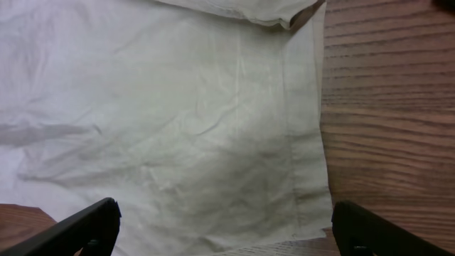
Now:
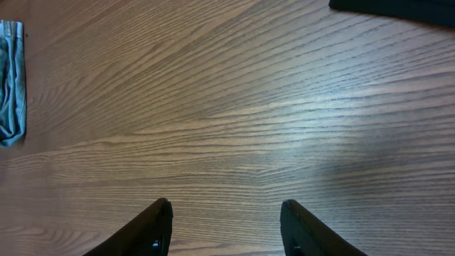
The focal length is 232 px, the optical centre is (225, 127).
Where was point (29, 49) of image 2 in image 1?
out of view
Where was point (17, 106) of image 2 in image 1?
out of view
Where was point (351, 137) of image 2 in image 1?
[412, 167]
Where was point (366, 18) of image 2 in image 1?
out of view
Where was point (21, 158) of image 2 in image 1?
out of view
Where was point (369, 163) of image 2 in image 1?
[425, 199]
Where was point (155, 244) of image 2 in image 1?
on the gripper
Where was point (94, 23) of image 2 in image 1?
out of view
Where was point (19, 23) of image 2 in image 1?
out of view
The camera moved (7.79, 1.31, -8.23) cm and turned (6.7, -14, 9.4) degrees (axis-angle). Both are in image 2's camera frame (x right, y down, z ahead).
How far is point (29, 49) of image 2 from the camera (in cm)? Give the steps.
Match in image 1: out of view, so can't triangulate
Depth by eye ≈ 49.6 cm
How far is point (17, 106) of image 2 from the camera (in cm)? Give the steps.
Match in image 1: out of view, so can't triangulate
Depth by eye ≈ 49.8 cm
